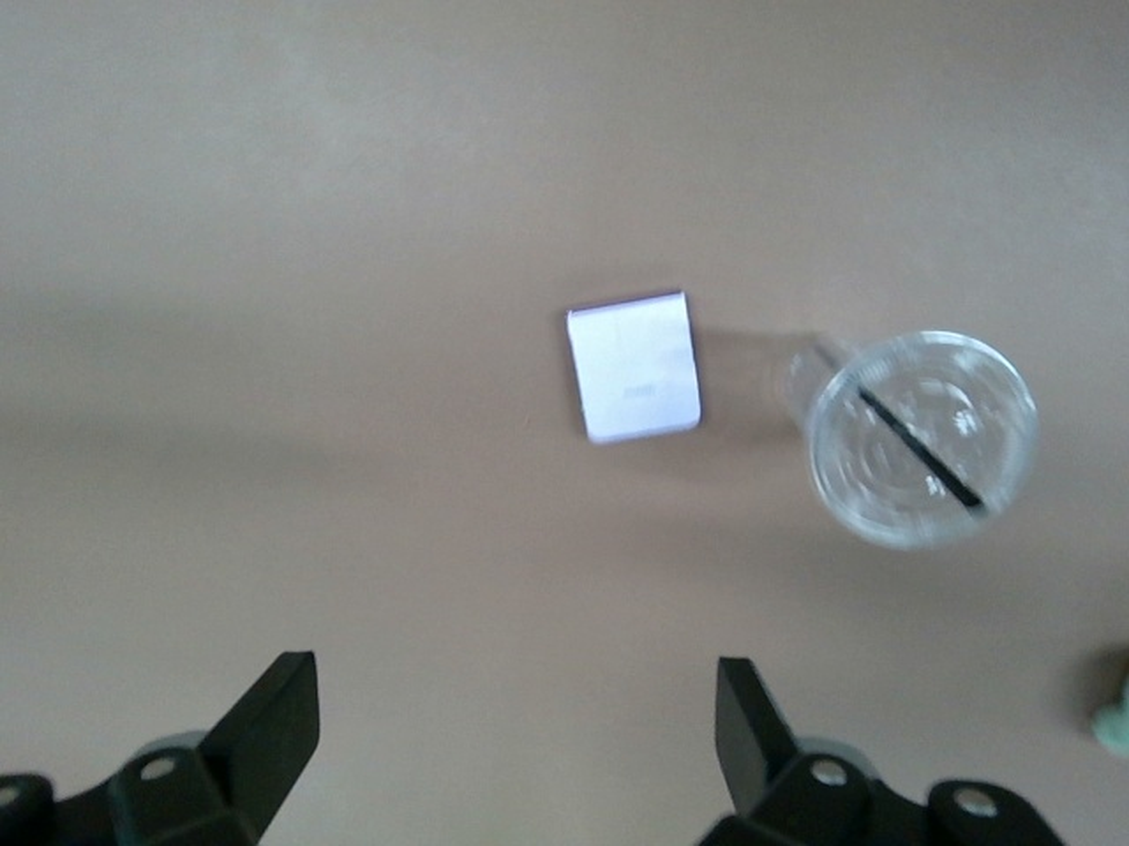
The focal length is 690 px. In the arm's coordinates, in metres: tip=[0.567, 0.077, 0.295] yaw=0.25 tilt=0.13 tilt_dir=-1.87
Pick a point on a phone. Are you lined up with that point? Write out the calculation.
Phone: pixel (634, 365)
Going straight down, the gripper lands at: (579, 412)
Gap right in the image ≈ 0.036 m
Gap up in the image ≈ 0.033 m
Image right, in the arm's axes = (cos(yaw), sin(yaw)) = (cos(0.25), sin(0.25)) = (0.969, 0.247)
Image up, in the arm's axes = (-sin(yaw), cos(yaw)) = (-0.247, 0.969)
Move = gap right × image right + gap up × image up = 0.036 × (0.969, 0.247) + 0.033 × (-0.247, 0.969) = (0.027, 0.041) m
Target = tip + move = (0.567, 0.077) + (0.027, 0.041) = (0.594, 0.118) m
Distance to move = √(0.027² + 0.041²) = 0.049 m
Lined up (within 0.02 m)? 0.049 ≥ 0.02, so no
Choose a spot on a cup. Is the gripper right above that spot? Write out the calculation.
Cup: pixel (921, 439)
Going straight down, the gripper lands at: (579, 412)
Gap right in the image ≈ 0.163 m
Gap up in the image ≈ 0.016 m, after correcting for the viewing angle (in raw pixels, the point is below the landing spot)
Image right, in the arm's axes = (cos(yaw), sin(yaw)) = (cos(0.25), sin(0.25)) = (0.969, 0.247)
Image up, in the arm's axes = (-sin(yaw), cos(yaw)) = (-0.247, 0.969)
Move = gap right × image right + gap up × image up = 0.163 × (0.969, 0.247) + 0.016 × (-0.247, 0.969) = (0.154, 0.056) m
Target = tip + move = (0.567, 0.077) + (0.154, 0.056) = (0.721, 0.133) m
Distance to move = √(0.154² + 0.056²) = 0.164 m
Lined up (within 0.02 m)? 0.164 ≥ 0.02, so no
